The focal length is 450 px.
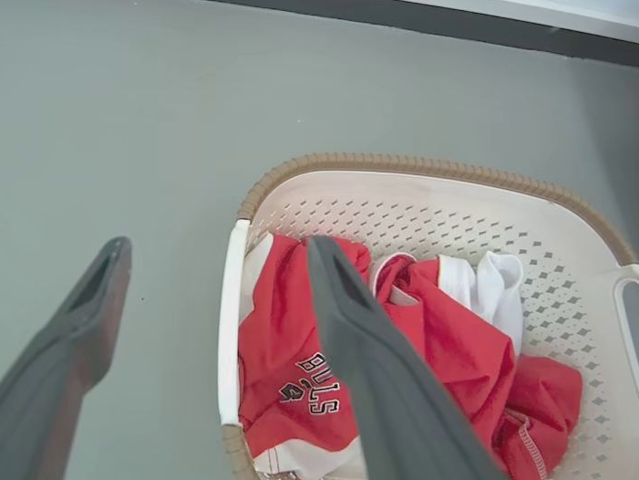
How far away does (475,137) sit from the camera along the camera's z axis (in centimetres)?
56.0

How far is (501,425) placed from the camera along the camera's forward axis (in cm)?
36.3

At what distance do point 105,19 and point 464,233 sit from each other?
42.6cm

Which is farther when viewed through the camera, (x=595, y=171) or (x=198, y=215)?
(x=595, y=171)

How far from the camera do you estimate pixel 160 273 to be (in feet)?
1.229

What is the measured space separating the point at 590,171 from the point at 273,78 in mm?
391

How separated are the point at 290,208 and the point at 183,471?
216mm

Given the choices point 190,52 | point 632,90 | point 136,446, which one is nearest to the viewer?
point 136,446

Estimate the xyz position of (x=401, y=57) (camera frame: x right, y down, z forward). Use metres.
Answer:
(0.098, -0.221, 0.575)

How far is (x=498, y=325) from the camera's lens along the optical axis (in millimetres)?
405

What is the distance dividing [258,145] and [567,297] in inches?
11.66

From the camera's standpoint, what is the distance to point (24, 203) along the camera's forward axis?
352 millimetres

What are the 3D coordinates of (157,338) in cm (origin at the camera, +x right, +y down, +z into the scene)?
(-13.3, 8.3, 35.4)

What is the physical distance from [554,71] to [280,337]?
550mm

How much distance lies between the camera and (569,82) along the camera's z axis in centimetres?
65.6

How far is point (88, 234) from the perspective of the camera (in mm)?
363

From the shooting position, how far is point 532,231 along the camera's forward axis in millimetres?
391

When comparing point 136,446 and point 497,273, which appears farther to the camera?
point 497,273

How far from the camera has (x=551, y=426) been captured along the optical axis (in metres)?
0.356

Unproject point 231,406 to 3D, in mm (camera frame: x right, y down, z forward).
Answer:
(-44, 86, 224)

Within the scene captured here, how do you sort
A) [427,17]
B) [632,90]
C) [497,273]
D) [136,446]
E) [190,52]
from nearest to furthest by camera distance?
[136,446]
[497,273]
[190,52]
[427,17]
[632,90]

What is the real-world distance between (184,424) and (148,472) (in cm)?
4.3
